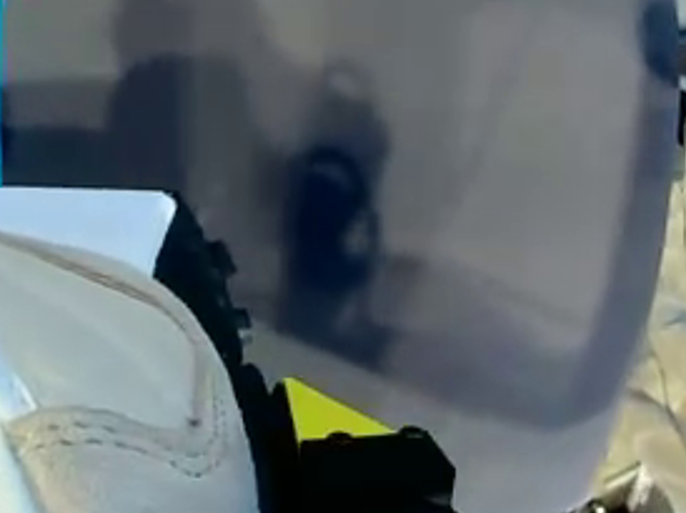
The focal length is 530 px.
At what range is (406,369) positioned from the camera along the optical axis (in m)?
0.470

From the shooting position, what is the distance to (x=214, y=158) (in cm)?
37.0

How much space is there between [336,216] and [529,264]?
0.194 metres

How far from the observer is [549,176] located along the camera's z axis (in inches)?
17.69

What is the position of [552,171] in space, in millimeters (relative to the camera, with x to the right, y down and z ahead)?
(191, -70, 449)

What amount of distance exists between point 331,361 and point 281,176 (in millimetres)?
165

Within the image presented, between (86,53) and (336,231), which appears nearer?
(86,53)

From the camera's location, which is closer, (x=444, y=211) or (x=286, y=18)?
(x=286, y=18)

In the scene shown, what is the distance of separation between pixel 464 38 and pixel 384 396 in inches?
12.33

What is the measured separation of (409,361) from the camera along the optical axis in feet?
1.535

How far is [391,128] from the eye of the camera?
0.397 meters

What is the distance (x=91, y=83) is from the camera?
1.080 ft

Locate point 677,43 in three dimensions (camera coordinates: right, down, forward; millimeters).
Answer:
(372, -203, 453)

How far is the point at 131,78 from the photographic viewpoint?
33.6cm

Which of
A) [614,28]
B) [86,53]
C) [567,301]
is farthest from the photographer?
[567,301]

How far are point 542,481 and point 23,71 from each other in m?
0.690

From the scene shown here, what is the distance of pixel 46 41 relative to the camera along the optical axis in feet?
1.017

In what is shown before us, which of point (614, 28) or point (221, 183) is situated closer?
point (221, 183)

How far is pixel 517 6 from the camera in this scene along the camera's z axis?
0.394 m

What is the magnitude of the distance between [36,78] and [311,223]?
0.768 ft

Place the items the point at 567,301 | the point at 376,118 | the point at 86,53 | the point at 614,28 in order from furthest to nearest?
1. the point at 567,301
2. the point at 614,28
3. the point at 376,118
4. the point at 86,53

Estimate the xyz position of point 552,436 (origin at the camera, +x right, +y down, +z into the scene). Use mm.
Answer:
(248, 212, 560)

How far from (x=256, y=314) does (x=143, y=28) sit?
0.768 ft
